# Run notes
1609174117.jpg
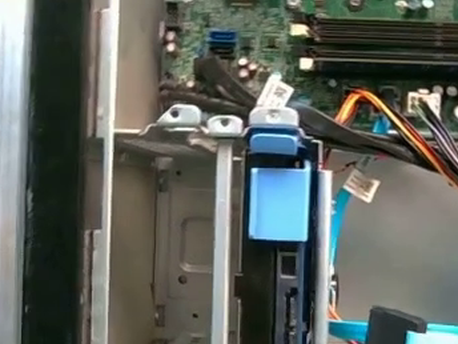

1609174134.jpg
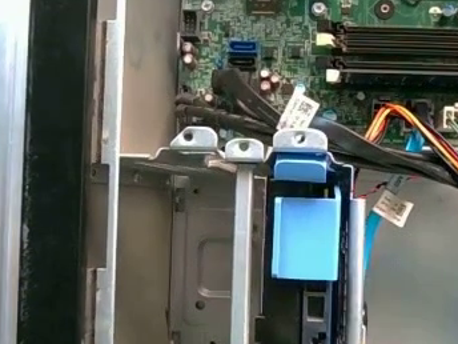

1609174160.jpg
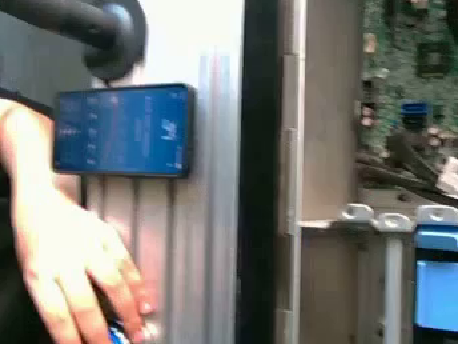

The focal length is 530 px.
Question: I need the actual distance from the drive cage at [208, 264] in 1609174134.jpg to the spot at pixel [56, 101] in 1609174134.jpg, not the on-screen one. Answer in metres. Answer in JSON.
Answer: {"result_m": 0.185}

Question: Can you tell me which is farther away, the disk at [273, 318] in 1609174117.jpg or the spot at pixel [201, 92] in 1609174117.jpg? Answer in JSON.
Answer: {"result": "spot at pixel [201, 92] in 1609174117.jpg"}

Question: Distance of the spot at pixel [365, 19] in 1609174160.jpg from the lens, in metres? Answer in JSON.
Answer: {"result_m": 0.361}

